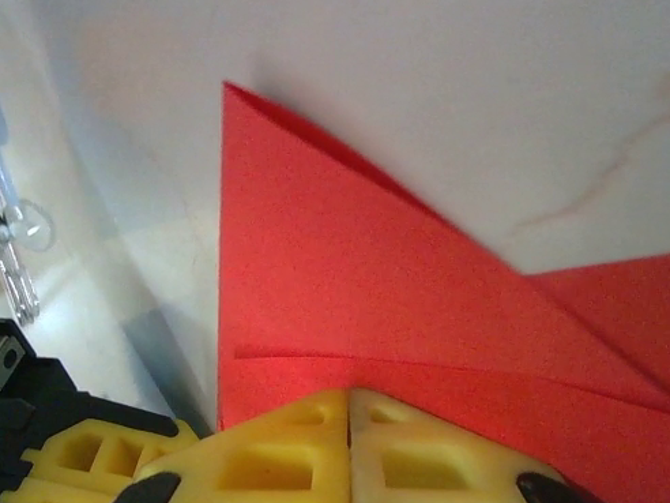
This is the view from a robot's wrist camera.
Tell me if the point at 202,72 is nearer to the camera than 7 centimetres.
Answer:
No.
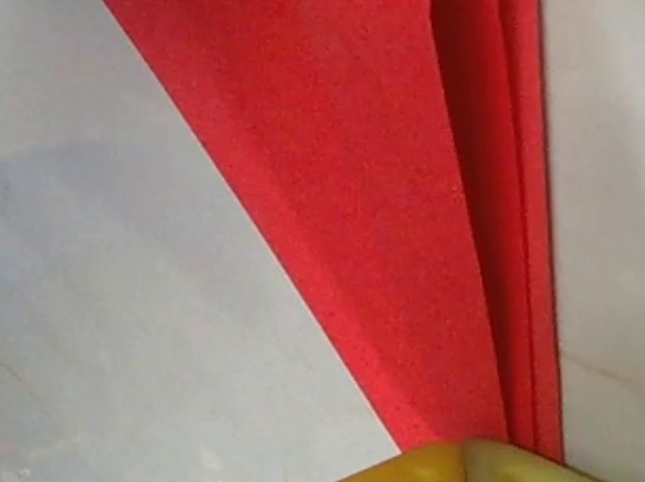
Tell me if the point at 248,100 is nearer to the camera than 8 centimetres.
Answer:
No.
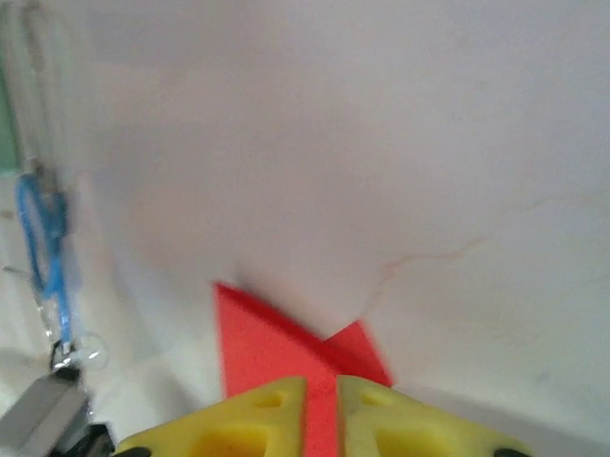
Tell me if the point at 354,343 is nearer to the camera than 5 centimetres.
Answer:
No.
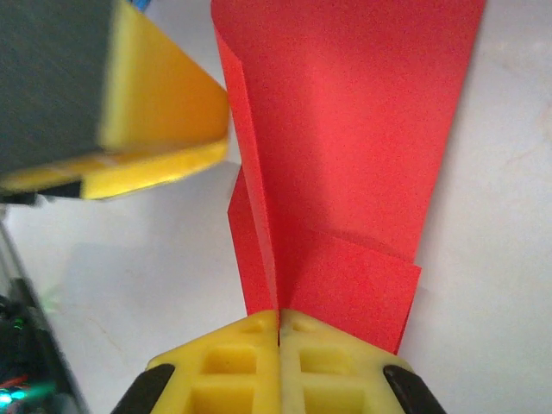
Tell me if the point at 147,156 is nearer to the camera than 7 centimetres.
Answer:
No.
